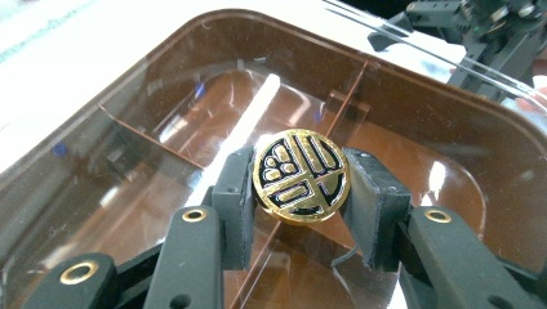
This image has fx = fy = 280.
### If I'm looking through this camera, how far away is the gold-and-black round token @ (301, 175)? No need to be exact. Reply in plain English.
Depth: 93 millimeters.

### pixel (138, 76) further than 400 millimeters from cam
No.

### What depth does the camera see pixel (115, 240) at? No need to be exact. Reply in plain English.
182 millimeters from the camera.

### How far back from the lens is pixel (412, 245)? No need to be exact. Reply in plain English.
Estimated at 68 millimeters.

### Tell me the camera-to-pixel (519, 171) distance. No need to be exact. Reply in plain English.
That's 182 millimeters.

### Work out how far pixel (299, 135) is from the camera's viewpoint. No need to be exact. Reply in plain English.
100 millimeters, roughly.

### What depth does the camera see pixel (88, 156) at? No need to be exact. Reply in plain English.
Depth: 180 millimeters.

